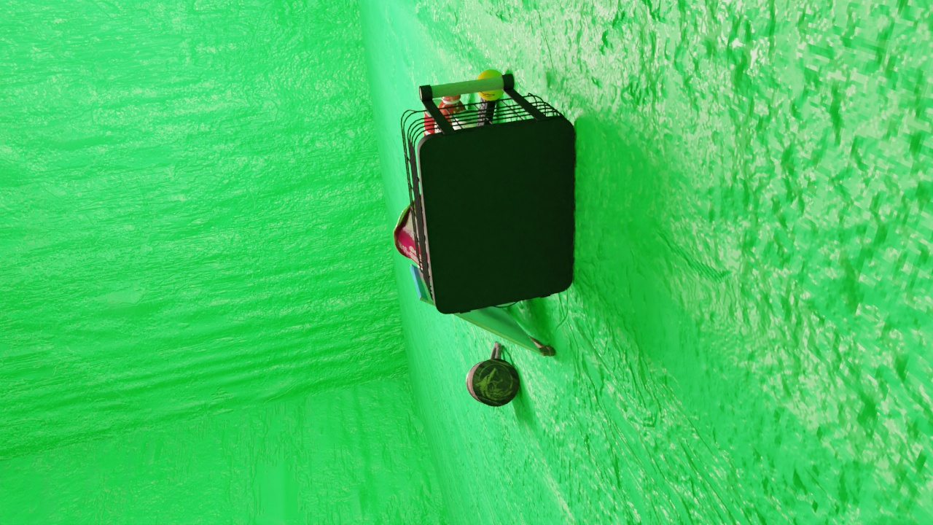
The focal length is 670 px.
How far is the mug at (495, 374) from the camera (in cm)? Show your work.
Edge pixels: (510, 363), (475, 399)
True size ≈ 8.8 cm
Apparent size = sqrt((510 - 475)^2 + (399 - 363)^2) = 50 px
Depth = focal length * true size / apparent size = 670 * 8.8 / 50 = 117.9 cm
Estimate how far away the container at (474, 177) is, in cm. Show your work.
Edge pixels: (497, 71), (497, 306)
True size ≈ 26.6 cm
Apparent size = 306 - 71 = 235 px
Depth = focal length * true size / apparent size = 670 * 26.6 / 235 = 75.8 cm
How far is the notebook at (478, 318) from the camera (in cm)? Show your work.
Edge pixels: (413, 281), (552, 348)
True size ≈ 22.6 cm
Apparent size = sqrt((552 - 413)^2 + (348 - 281)^2) = 154 px
Depth = focal length * true size / apparent size = 670 * 22.6 / 154 = 98.3 cm
